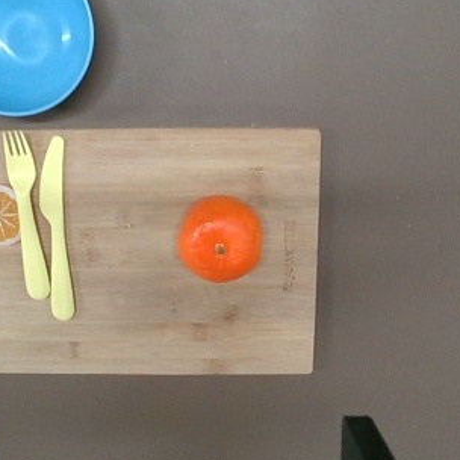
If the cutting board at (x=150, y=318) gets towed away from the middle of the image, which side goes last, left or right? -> right
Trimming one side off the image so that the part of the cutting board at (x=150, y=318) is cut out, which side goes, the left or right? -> left
